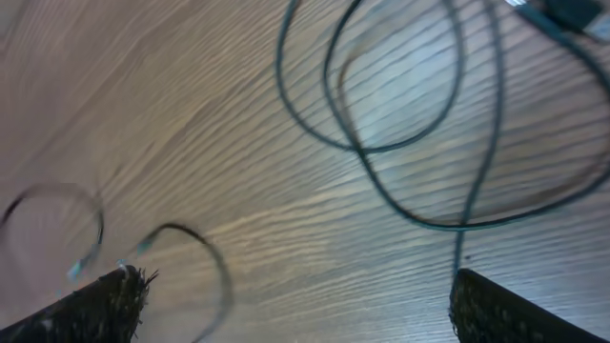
Q: Pixel [559, 238] is how far from pixel [153, 131]?
1) 382 millimeters
2) 187 millimeters
A: 1)
Q: How far is pixel [251, 61] from where the picture was taken?
1) 1065 millimeters
2) 2079 millimeters
3) 280 millimeters
4) 546 millimeters
A: 3)
Q: Need to know if pixel [559, 238] is further from the camera than pixel [63, 42].
1) No
2) Yes
A: 1)
Q: How far does pixel [197, 114] lie from the point of view of this shot?
1) 517 millimeters
2) 839 millimeters
3) 197 millimeters
4) 319 millimeters
A: 4)
Q: Pixel [153, 131] closer than pixel [597, 158]?
1) No
2) Yes
A: 1)
Q: How far off is pixel [597, 158] from pixel [251, 61]?
1) 261 millimeters
2) 420 millimeters
A: 1)
Q: What's the camera's distance to pixel [198, 68]?
1) 213 millimeters
2) 307 millimeters
A: 2)
